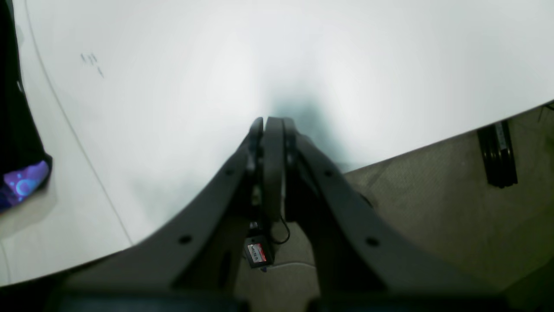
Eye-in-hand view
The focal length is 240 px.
The distance from the camera to the floor at <433, 208> comes out to 881 mm.
The point at <518, 106> sits 131 mm from the camera.
The Euclidean distance from the floor at <433, 208> to the point at <525, 105> measures 899 mm.
The z-distance from the camera to the point at <384, 14> is 128 mm.
Measured from the camera, the point at <515, 163> sits behind the point at <91, 217> by 656 mm.
As far as I can tell, the point at <551, 176> is 830 mm from the camera.
The estimated depth of the point at <525, 105> from the camera is 130 mm.
